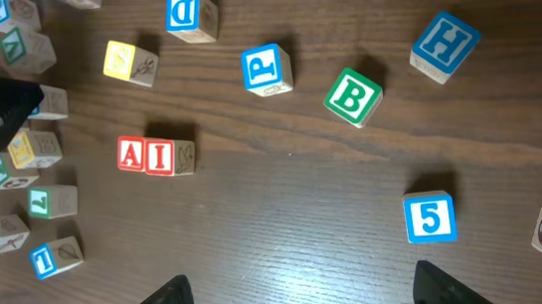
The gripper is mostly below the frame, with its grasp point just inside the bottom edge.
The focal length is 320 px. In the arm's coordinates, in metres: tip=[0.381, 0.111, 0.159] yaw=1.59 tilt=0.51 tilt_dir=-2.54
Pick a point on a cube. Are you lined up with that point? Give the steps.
Cube: at (429, 207)
Going straight down, the gripper lands at: (355, 219)
Error right in the picture ≈ 0.051 m
Error up in the picture ≈ 0.014 m
Picture right, in the arm's axes = (cos(yaw), sin(yaw)) = (cos(1.59), sin(1.59)) = (-0.019, 1.000)
Picture up, in the arm's axes = (-sin(yaw), cos(yaw)) = (-1.000, -0.019)
Move = error right × picture right + error up × picture up = 0.051 × (-0.019, 1.000) + 0.014 × (-1.000, -0.019) = (-0.015, 0.051) m
Goal = tip + move = (0.381, 0.111) + (-0.015, 0.051) = (0.366, 0.162) m
Length of the move = √((-0.015)² + 0.051²) = 0.053 m
Lined up (within 0.02 m)? 0.053 ≥ 0.02, so no
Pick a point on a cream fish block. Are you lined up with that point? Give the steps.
Cream fish block: at (130, 66)
Going straight down, the gripper lands at: (355, 219)
Error right in the picture ≈ -0.186 m
Error up in the picture ≈ 0.128 m
Picture right, in the arm's axes = (cos(yaw), sin(yaw)) = (cos(1.59), sin(1.59)) = (-0.019, 1.000)
Picture up, in the arm's axes = (-sin(yaw), cos(yaw)) = (-1.000, -0.019)
Move = error right × picture right + error up × picture up = -0.186 × (-0.019, 1.000) + 0.128 × (-1.000, -0.019) = (-0.124, -0.188) m
Goal = tip + move = (0.381, 0.111) + (-0.124, -0.188) = (0.257, -0.077) m
Length of the move = √((-0.124)² + (-0.188)²) = 0.225 m
Lined up (within 0.02 m)? 0.225 ≥ 0.02, so no
